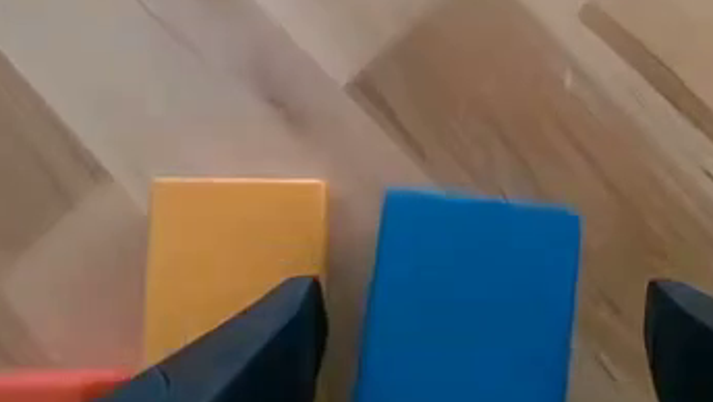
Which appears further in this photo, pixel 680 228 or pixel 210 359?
pixel 680 228

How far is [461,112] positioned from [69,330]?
82 millimetres

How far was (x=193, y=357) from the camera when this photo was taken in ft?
0.263

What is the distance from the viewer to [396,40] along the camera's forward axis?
13.1cm

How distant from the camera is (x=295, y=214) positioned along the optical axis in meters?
0.112

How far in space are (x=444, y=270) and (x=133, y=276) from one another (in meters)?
0.062

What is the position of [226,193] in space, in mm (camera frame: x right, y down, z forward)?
(-21, -1, 113)

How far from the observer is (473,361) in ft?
0.308

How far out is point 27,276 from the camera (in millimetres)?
131

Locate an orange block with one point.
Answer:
(231, 305)

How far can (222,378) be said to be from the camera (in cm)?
7.4

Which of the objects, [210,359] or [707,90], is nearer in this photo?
[210,359]

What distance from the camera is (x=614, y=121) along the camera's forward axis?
0.124 meters

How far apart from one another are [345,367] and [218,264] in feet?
0.098

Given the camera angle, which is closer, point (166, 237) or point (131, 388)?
point (131, 388)

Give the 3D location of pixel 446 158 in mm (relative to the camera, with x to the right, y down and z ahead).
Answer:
(17, -8, 126)

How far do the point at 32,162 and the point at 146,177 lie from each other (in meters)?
0.022

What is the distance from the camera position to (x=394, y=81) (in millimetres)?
129

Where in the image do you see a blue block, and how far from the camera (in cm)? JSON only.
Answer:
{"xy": [457, 367], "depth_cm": 9.4}
